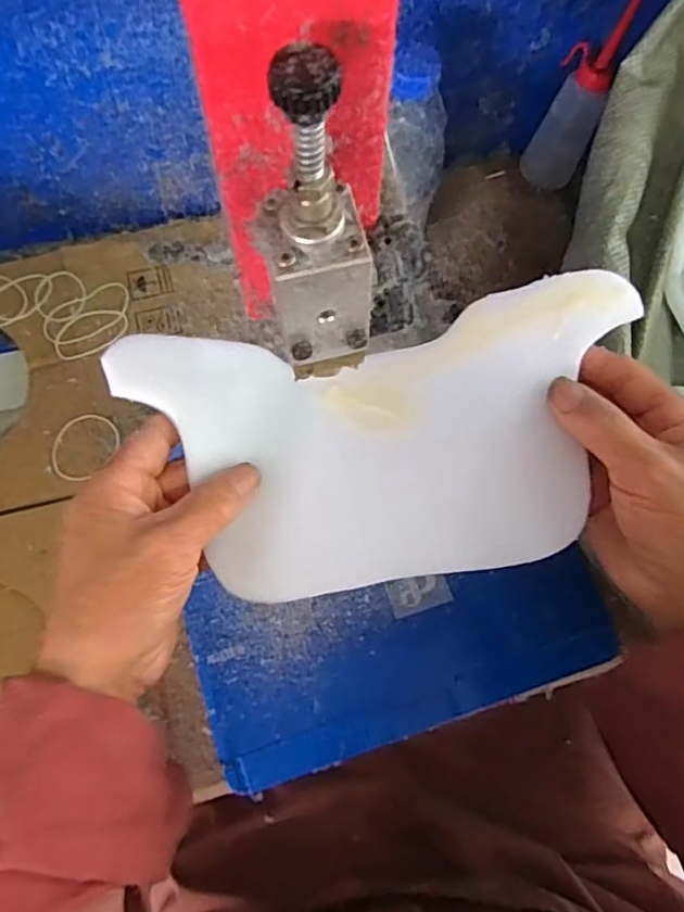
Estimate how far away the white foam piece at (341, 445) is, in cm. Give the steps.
Edge pixels: (107, 386), (644, 310)
Real size ≈ 26.8 cm
Size in pixels = sqrt((644 - 107)^2 + (386 - 310)^2) = 542 px
Focal length ≈ 640 px
Distance from the camera = focal length * real size / size in pixels = 640 * 26.8 / 542 = 31.6 cm
